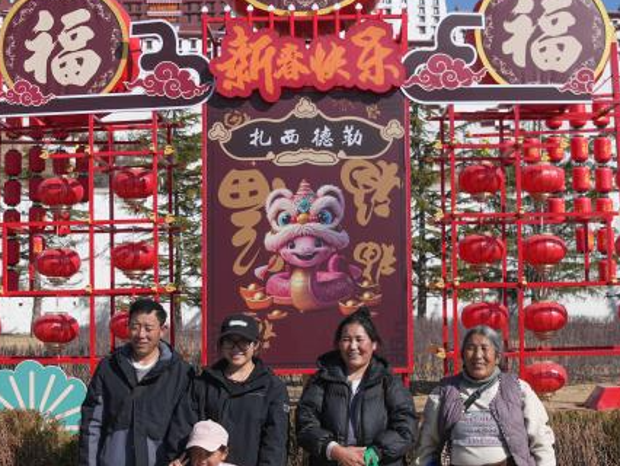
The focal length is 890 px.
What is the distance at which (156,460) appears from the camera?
4.09 m

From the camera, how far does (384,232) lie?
969cm

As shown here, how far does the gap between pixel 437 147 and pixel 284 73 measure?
3761mm

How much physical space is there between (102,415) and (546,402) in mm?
9054

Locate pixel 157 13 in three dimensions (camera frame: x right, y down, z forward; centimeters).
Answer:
(-938, -1351, 5462)

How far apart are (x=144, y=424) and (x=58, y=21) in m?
7.94

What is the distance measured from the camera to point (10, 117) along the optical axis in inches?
419

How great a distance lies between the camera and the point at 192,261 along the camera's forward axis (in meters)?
22.4

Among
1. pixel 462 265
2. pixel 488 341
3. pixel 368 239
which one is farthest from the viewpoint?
pixel 462 265

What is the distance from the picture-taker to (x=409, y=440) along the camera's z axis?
396cm

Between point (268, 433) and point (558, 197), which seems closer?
point (268, 433)

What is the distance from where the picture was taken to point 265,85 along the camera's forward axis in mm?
9787

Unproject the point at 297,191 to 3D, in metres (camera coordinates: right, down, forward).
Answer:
(-0.14, -0.46, 9.78)

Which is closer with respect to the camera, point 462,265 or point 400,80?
point 400,80

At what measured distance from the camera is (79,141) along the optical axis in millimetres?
12188

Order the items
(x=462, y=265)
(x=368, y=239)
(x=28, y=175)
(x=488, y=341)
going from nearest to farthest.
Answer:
(x=488, y=341) → (x=368, y=239) → (x=28, y=175) → (x=462, y=265)

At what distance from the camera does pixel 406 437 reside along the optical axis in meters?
3.95

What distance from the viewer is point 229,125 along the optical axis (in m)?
9.91

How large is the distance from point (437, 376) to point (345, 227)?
709cm

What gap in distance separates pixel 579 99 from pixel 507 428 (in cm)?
713

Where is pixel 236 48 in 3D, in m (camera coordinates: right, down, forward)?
(-0.82, -2.04, 9.84)

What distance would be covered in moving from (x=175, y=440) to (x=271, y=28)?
6925 millimetres

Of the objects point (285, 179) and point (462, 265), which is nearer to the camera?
point (285, 179)
